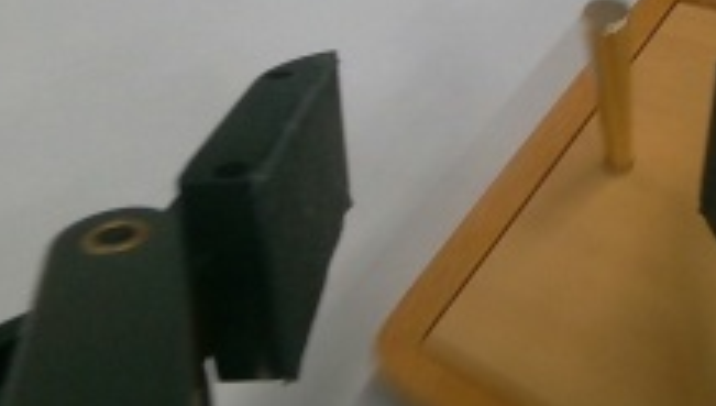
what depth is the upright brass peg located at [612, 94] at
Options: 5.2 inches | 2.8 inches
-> 5.2 inches
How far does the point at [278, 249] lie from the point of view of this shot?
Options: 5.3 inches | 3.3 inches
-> 3.3 inches
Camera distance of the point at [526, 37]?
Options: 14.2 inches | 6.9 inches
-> 6.9 inches
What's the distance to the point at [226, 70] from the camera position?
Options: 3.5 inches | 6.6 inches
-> 6.6 inches
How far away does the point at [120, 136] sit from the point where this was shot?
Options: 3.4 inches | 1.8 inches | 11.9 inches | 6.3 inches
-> 6.3 inches
